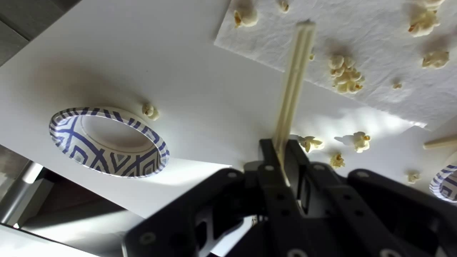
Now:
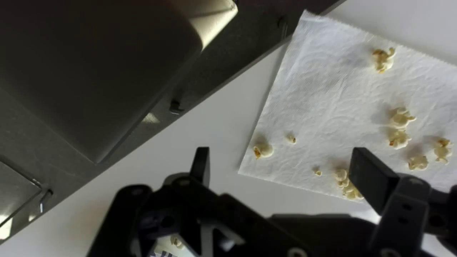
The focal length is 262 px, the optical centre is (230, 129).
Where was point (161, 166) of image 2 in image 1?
[123, 23]
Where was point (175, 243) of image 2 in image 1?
[147, 112]
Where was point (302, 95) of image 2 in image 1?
out of view
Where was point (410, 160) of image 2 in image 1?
[427, 55]
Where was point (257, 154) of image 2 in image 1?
[238, 21]
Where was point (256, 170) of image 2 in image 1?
[237, 43]
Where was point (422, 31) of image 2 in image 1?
out of view
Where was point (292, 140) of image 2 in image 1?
[285, 8]
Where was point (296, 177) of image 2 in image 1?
[283, 58]
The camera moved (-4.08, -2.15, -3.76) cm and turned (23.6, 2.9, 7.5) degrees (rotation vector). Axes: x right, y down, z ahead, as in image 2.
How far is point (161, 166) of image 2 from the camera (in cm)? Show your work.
In image 1: (123, 23)
Lens distortion: small
Corrected for the turn = (123, 23) rotated by (-23.6, -2.9, -7.5) degrees = (109, 150)
Disparity in x = 109 - 161 = -52 px
Pixels from centre = 109 - 230 = -121 px
Depth = (focal length × move right - pixels from centre × move ahead) / disparity = (262 × (-4.08) - (-121) × (-3.76)) / (-52) = (-1068.96 - 454.96) / (-52) = -1523.92 / (-52) = 29.3 cm
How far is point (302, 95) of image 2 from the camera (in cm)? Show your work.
In image 1: out of view, so can't triangulate
Depth by eye ≈ 26.5 cm
